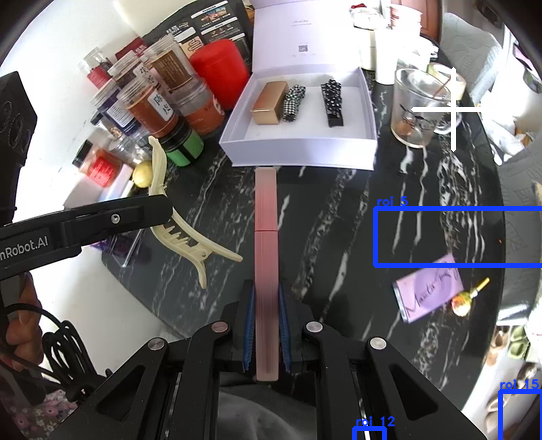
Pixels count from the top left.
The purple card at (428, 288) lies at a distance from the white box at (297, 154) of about 0.243 meters.
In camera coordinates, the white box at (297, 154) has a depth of 0.277 meters.
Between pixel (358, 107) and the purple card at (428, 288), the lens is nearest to the purple card at (428, 288).
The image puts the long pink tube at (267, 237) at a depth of 0.119 meters.
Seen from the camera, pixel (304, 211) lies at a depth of 0.273 meters.
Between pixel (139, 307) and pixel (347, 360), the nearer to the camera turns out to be pixel (347, 360).
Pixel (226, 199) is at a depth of 0.317 meters.
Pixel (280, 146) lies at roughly 0.269 meters from the camera.
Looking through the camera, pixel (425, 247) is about 0.206 meters away.
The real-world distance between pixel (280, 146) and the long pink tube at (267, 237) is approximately 0.193 meters.
